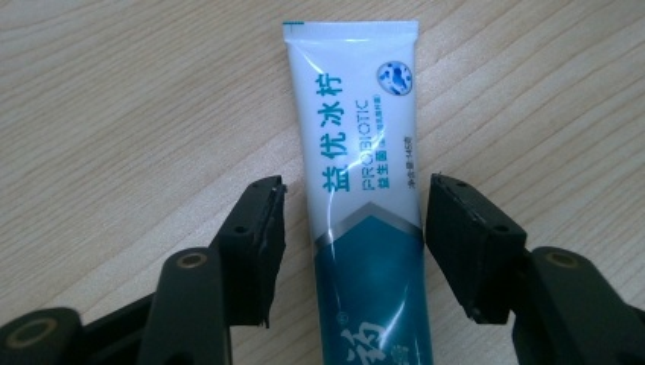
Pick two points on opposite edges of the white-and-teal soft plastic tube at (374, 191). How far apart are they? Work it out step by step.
True size ~ 3.3 cm
Edges: (308, 195), (416, 190)
Size in pixels = sqrt((416 - 308)**2 + (195 - 190)**2) = 108 px
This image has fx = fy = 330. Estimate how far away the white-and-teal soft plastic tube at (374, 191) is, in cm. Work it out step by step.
Distance from the camera = focal length * true size / size in pixels = 330 * 3.3 / 108 = 10.1 cm
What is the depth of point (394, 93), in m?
0.11
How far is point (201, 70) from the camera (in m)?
0.12
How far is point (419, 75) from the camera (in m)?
0.12
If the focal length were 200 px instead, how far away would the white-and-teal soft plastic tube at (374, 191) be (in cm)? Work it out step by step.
Distance from the camera = focal length * true size / size in pixels = 200 * 3.3 / 108 = 6.1 cm
